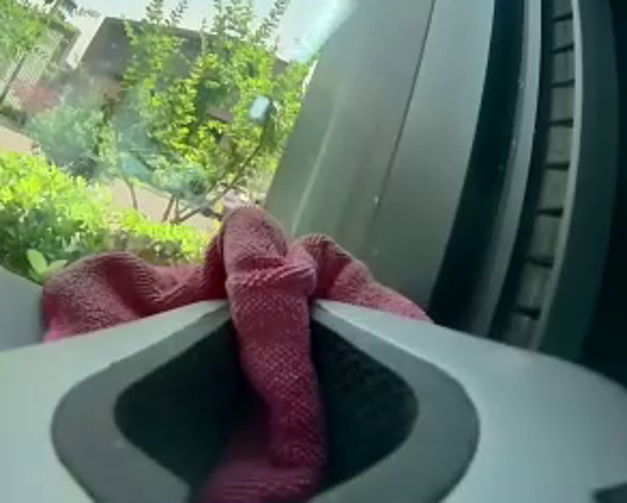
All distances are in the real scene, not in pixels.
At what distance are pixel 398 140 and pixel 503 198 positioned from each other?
70mm

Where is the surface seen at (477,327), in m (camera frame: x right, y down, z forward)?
(0.051, 0.026, 0.101)

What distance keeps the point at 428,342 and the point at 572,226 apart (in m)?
0.052

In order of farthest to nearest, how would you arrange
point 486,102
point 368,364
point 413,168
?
point 413,168, point 486,102, point 368,364

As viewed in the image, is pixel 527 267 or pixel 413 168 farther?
pixel 413 168

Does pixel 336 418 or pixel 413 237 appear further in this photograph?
pixel 413 237

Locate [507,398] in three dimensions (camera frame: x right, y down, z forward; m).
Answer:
(0.036, 0.029, 0.059)

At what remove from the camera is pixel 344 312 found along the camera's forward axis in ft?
0.330

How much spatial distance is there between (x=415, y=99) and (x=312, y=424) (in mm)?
142

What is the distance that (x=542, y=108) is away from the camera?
9.2 cm

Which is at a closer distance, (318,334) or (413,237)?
(318,334)

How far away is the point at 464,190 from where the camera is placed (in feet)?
0.353

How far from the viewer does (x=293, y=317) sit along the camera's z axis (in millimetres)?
99

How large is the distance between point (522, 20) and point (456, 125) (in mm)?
53

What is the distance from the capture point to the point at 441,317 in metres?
0.110

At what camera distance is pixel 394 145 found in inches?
6.20

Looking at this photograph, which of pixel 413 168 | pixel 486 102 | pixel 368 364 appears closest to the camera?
pixel 368 364

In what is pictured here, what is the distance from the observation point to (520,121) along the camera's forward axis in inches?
3.88

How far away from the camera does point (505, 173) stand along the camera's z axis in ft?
0.335

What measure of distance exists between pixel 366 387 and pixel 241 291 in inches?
1.69

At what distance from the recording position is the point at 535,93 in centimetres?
9.3

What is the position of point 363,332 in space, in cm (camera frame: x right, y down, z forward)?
(1.3, 2.1, 8.9)
